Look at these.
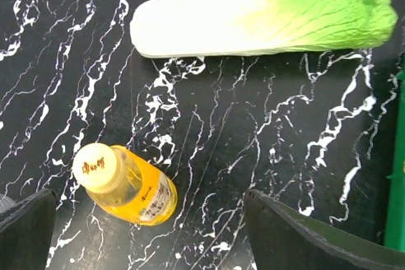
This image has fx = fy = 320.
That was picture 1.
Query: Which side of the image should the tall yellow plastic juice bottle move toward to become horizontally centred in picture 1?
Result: right
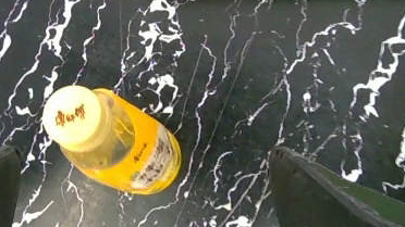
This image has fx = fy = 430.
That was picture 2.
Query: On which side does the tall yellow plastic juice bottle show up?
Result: left
